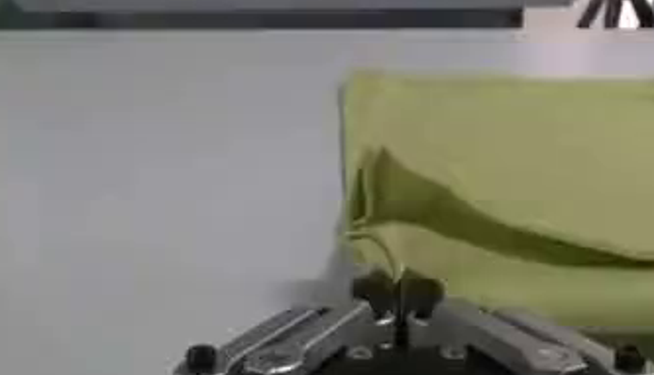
- Report the depth value at pixel (75, 319).
- Close to 0.269 m.
- Who's farther from the camera here, pixel (246, 232) or pixel (643, 152)?
- My answer is pixel (643, 152).
- Taking depth into account, what's the distance between pixel (8, 146) and pixel (323, 71)?
- Somewhere around 0.229 m.
- Which is nearer to the camera, would you say: pixel (287, 305) or pixel (323, 71)?
- Pixel (287, 305) is the nearer one.
- Camera-to-pixel (91, 301) range?
- The depth is 0.278 m.
- Pixel (8, 146) is how far from the camera?
- I'd say 0.402 m.
- Taking depth into account, what's the distance between pixel (643, 152) and pixel (75, 319)?
- That's roughly 0.312 m.
